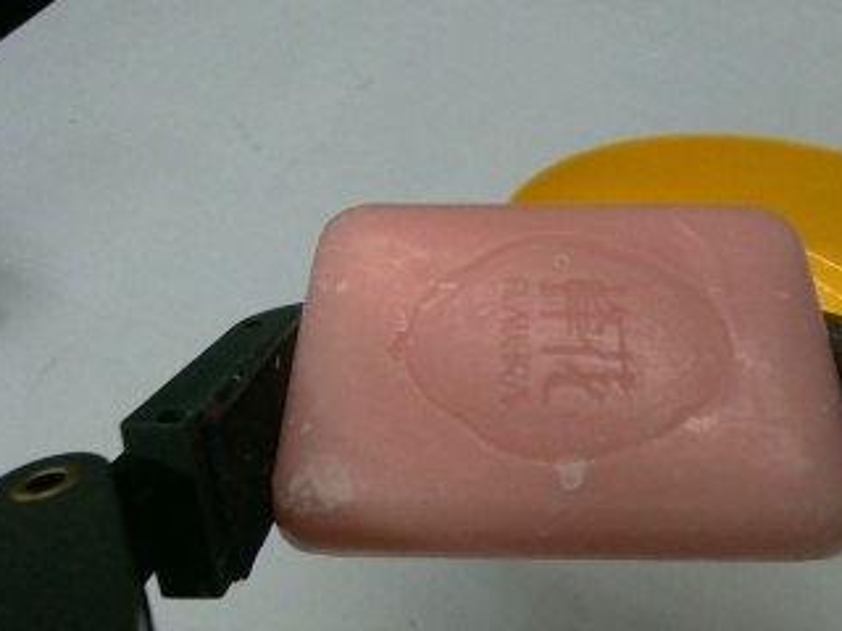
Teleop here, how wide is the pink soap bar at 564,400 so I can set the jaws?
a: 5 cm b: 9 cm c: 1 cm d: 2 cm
a
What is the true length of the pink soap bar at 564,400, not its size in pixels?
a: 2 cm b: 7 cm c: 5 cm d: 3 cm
b
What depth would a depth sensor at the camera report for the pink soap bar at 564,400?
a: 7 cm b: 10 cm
a
